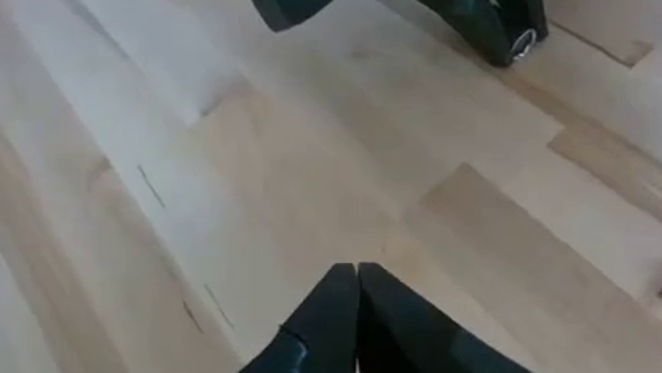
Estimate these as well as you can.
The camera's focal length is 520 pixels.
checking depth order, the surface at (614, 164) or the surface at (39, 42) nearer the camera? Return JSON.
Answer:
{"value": "surface at (614, 164)"}
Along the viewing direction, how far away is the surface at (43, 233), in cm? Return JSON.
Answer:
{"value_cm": 27.6}
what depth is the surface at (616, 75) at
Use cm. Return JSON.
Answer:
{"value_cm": 24.5}
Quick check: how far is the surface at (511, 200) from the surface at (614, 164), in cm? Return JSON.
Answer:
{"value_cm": 4.6}
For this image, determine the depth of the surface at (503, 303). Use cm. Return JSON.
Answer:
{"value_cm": 20.7}
